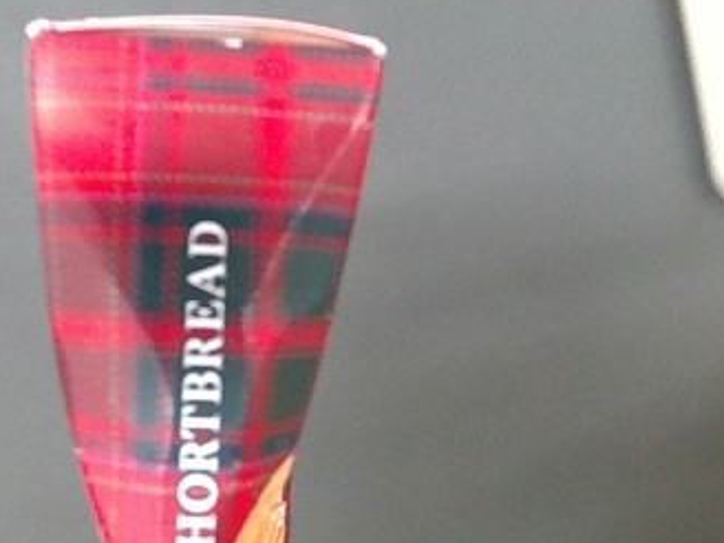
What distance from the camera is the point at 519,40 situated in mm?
556

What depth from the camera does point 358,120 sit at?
10.4cm

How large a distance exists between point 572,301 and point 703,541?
21.4 centimetres

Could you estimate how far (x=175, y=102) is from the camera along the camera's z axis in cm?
9.5

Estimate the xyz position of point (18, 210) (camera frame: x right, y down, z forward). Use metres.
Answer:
(-0.216, -0.039, 0.520)

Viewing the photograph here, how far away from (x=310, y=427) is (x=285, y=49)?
0.50 m

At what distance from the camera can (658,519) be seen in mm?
636

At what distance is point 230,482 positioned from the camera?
0.10m

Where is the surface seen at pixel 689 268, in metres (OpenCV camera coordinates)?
(0.215, -0.001, 0.603)

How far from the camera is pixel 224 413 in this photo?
0.10 meters

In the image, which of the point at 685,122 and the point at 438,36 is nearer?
the point at 438,36

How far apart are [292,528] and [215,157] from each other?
1.736ft

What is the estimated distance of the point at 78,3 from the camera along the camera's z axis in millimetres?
505

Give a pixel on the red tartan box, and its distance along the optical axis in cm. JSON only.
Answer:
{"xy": [199, 369], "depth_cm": 9.8}

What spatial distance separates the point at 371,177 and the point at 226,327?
463mm

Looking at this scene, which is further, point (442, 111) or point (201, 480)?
point (442, 111)

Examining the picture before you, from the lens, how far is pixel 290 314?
4.01 inches
